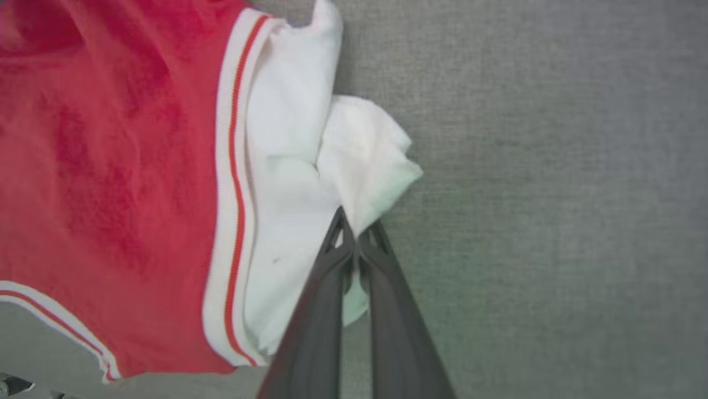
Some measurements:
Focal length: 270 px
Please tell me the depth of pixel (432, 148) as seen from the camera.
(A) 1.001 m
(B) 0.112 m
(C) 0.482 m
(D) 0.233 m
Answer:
B
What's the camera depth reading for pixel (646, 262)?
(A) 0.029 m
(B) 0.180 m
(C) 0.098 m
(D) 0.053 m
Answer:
C
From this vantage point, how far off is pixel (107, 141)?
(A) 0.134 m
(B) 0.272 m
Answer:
A
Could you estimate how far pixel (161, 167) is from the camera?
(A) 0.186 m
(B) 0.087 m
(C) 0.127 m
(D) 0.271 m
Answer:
C
